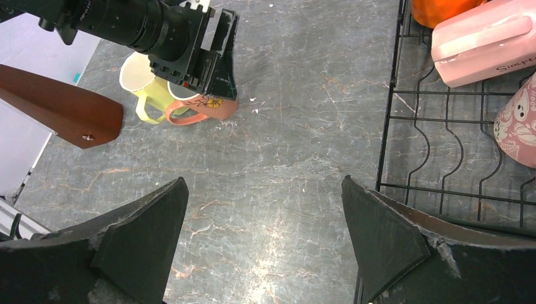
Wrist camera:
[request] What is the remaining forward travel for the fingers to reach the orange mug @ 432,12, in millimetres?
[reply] 283 mm
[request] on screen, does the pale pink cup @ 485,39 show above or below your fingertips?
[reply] above
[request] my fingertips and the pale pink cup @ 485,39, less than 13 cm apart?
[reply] no
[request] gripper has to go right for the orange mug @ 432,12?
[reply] yes
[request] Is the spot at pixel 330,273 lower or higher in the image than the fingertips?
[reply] lower
